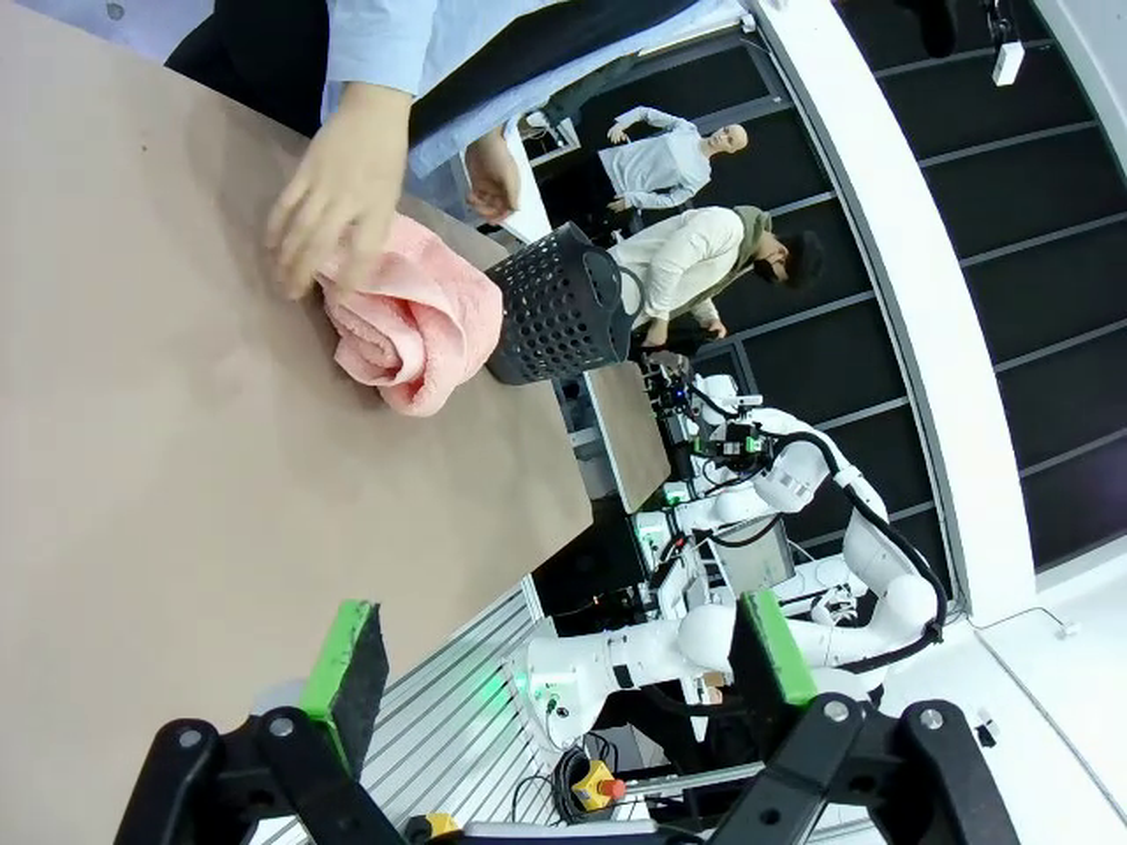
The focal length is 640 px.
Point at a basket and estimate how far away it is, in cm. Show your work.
Position in the image: (566, 326)
Edges: (535, 243), (568, 375)
Size in pixels = sqrt((568 - 535)**2 + (375 - 243)**2) = 136 px
Physical size ~ 20.9 cm
Depth = focal length * physical size / size in pixels = 640 * 20.9 / 136 = 98.4 cm
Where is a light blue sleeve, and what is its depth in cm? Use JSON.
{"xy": [377, 36], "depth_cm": 45.0}
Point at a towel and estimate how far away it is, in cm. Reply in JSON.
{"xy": [419, 324], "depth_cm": 61.2}
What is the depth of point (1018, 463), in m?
4.104
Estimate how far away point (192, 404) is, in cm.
41.1
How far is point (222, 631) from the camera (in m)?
0.377
